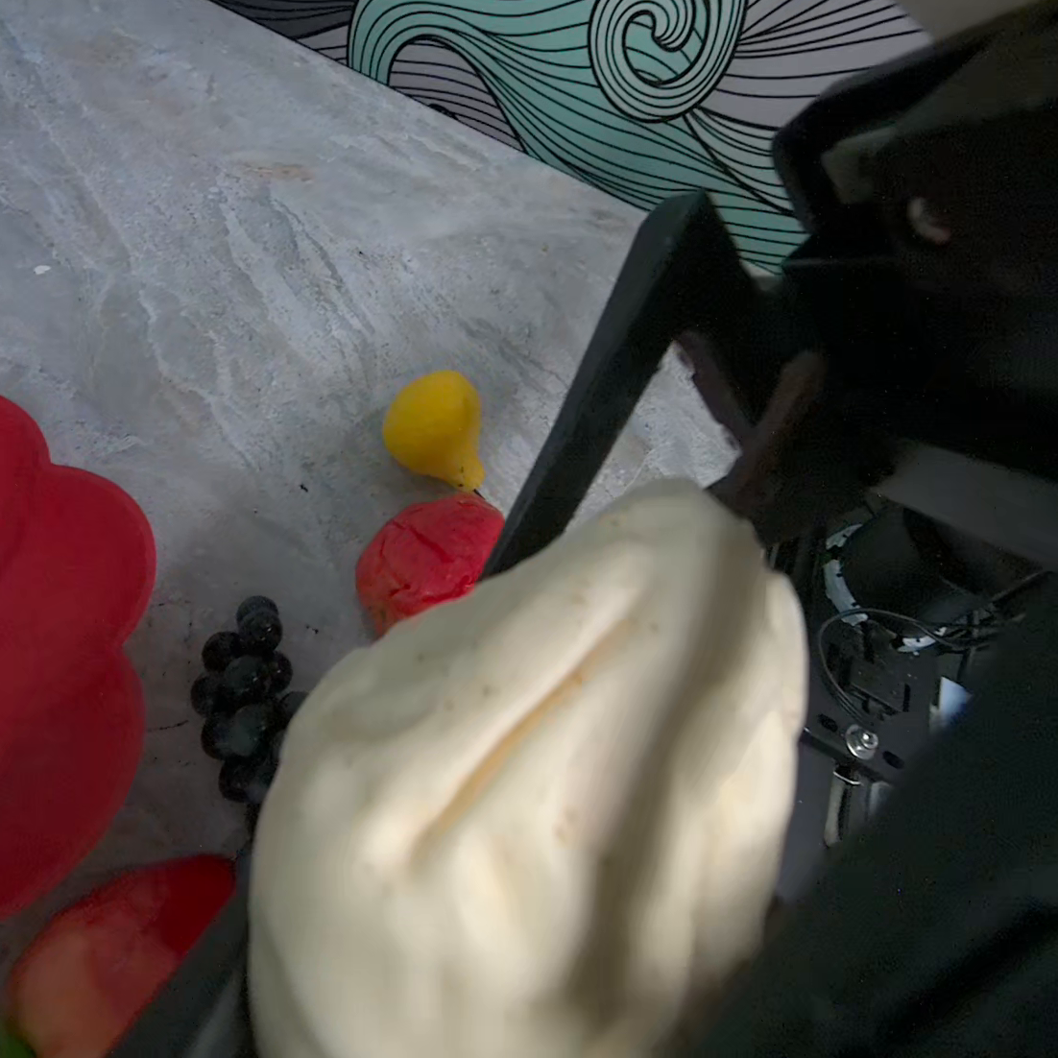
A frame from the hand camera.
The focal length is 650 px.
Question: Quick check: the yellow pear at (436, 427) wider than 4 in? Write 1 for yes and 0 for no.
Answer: 0

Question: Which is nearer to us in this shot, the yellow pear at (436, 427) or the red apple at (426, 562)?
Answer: The nearer one is the red apple.

